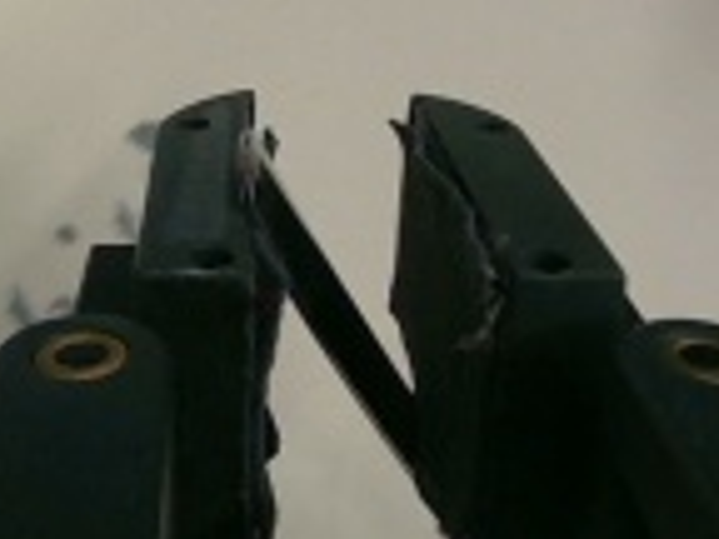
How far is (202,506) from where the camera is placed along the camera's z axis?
0.272ft

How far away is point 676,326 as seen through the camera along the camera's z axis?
7.9cm

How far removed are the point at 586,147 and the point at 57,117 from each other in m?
0.106

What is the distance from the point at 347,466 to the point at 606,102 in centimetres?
10.6

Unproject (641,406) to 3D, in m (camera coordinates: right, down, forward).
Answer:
(0.017, 0.008, 0.071)

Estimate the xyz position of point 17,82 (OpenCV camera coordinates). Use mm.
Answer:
(-52, -28, 157)

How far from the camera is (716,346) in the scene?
77 mm

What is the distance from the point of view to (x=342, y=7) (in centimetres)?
20.0

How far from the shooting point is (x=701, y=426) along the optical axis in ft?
0.227

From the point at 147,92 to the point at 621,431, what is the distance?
114 millimetres

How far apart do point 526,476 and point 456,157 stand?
2.7 cm

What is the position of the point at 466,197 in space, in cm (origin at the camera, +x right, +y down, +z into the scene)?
(0.8, -0.6, 8.9)

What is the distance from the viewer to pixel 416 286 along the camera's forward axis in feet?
0.322

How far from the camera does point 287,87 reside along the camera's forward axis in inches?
7.26

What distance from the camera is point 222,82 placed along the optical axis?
0.177 meters

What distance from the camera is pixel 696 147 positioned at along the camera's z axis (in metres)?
0.234
